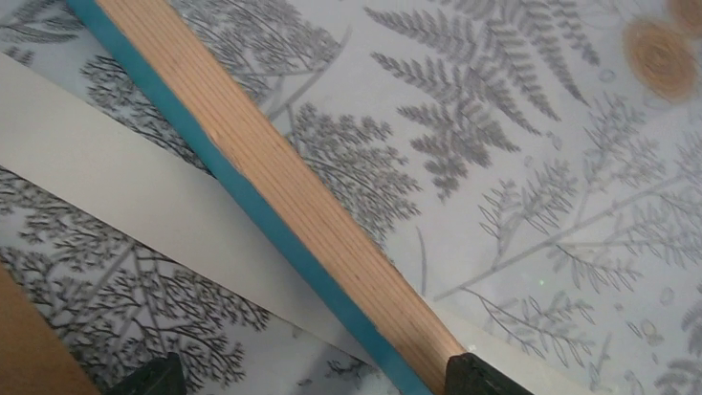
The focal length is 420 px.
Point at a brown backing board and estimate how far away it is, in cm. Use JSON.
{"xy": [256, 150], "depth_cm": 10.9}
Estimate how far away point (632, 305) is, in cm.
14.5
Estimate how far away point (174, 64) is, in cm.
10.9
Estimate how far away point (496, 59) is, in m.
0.154
